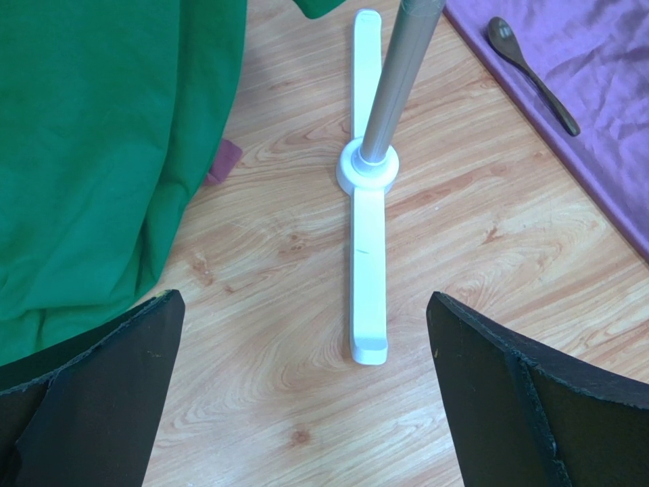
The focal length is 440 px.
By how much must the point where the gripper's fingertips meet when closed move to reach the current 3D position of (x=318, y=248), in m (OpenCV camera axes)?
(0.000, -0.015, 0.270)

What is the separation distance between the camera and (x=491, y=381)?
10.0 centimetres

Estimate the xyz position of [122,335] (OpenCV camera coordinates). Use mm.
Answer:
(-47, 21, 100)

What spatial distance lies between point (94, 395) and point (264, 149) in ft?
1.25

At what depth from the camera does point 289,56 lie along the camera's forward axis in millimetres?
483

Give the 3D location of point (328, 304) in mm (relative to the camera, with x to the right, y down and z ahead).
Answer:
(4, 56, 404)

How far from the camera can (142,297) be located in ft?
1.26

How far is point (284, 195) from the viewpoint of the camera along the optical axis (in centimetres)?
43.2

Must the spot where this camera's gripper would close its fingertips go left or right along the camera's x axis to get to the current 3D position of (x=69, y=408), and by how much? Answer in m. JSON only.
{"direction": "left", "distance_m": 0.039}

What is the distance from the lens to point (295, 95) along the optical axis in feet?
1.54

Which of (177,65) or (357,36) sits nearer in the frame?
(177,65)

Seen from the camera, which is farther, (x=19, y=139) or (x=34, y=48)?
(x=19, y=139)

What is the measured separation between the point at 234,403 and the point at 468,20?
486 mm

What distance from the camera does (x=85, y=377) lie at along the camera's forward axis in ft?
0.27

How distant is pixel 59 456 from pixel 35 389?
1.5 cm

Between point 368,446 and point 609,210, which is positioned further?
point 609,210

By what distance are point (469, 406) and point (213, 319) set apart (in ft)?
1.02

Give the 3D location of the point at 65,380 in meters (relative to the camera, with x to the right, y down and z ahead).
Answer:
(-0.046, 0.024, 0.076)

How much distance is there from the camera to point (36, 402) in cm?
6.7

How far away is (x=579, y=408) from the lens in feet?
0.23

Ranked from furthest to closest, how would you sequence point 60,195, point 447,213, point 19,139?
point 447,213 > point 60,195 > point 19,139

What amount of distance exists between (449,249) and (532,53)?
266 millimetres

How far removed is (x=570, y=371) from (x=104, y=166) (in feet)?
1.01

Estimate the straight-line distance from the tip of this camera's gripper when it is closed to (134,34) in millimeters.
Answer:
200

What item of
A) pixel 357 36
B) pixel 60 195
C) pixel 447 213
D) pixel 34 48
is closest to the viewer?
pixel 34 48

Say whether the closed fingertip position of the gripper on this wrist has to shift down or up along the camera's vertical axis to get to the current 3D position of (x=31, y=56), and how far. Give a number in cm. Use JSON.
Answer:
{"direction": "up", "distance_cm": 12.6}

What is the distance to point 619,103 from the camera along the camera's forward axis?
50.1 centimetres
